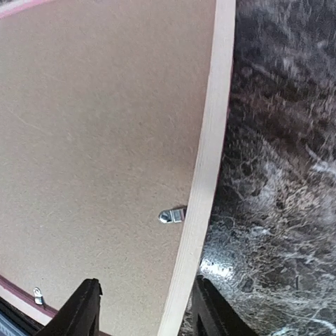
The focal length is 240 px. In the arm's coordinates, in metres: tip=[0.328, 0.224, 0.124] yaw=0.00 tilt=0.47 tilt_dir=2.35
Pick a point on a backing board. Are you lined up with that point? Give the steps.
Backing board: pixel (68, 140)
Spot straight below the gripper: (180, 234)
Error right in the image ≈ -0.095 m
Error up in the image ≈ 0.064 m
Image right, in the arm's axes = (cos(yaw), sin(yaw)) = (cos(0.00), sin(0.00)) = (1.000, 0.000)
Image up, in the arm's axes = (-sin(yaw), cos(yaw)) = (0.000, 1.000)
Move = error right × image right + error up × image up = -0.095 × (1.000, 0.000) + 0.064 × (0.000, 1.000) = (-0.095, 0.064) m
New position = tip + move = (0.328, 0.224) + (-0.095, 0.064) = (0.233, 0.288) m
Distance to move = √((-0.095)² + 0.064²) = 0.115 m
Lined up (within 0.02 m)? 0.115 ≥ 0.02, so no
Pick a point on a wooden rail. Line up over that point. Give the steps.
Wooden rail: pixel (211, 140)
Spot straight below the gripper: (180, 234)
Error right in the image ≈ 0.018 m
Error up in the image ≈ 0.063 m
Image right, in the arm's axes = (cos(yaw), sin(yaw)) = (cos(0.00), sin(0.00)) = (1.000, 0.000)
Image up, in the arm's axes = (-sin(yaw), cos(yaw)) = (0.000, 1.000)
Move = error right × image right + error up × image up = 0.018 × (1.000, 0.000) + 0.063 × (0.000, 1.000) = (0.018, 0.063) m
New position = tip + move = (0.328, 0.224) + (0.018, 0.063) = (0.346, 0.287) m
Distance to move = √(0.018² + 0.063²) = 0.066 m
Lined up already (within 0.02 m)? 0.066 ≥ 0.02, so no
